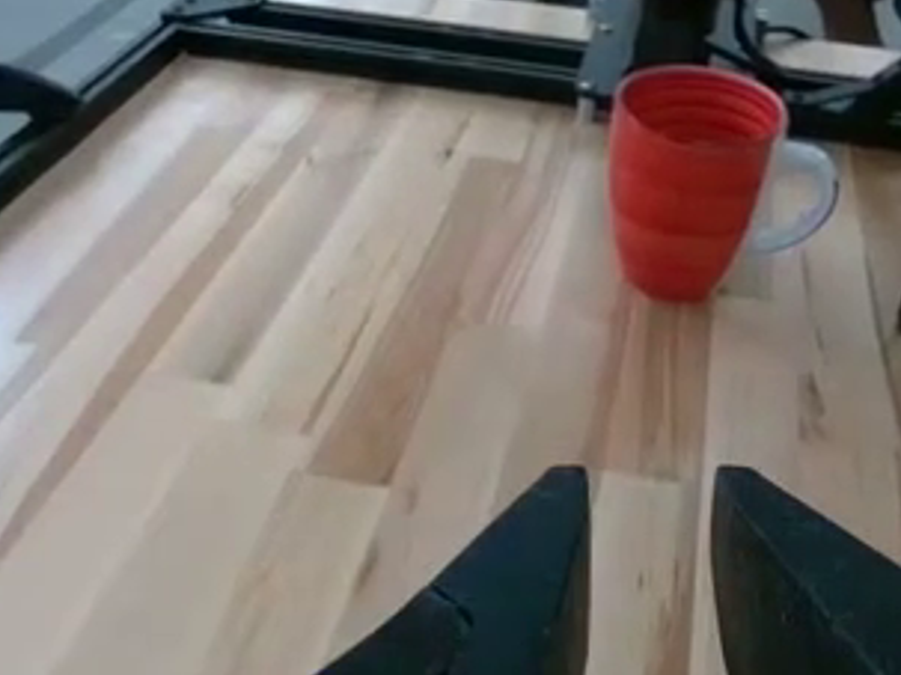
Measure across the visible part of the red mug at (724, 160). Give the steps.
Physical size ≈ 10.3 cm
Endpoints: (724, 72), (724, 272)
Apparent size = 272 − 72 = 200 px
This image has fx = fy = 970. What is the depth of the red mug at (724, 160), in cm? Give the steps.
Depth = focal length × physical size / apparent size = 970 × 10.3 / 200 = 50.0 cm
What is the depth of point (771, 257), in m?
0.573
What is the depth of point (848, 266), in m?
0.570
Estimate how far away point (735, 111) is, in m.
0.499
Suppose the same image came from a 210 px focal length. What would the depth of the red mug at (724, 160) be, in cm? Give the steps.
Depth = focal length × physical size / apparent size = 210 × 10.3 / 200 = 10.8 cm
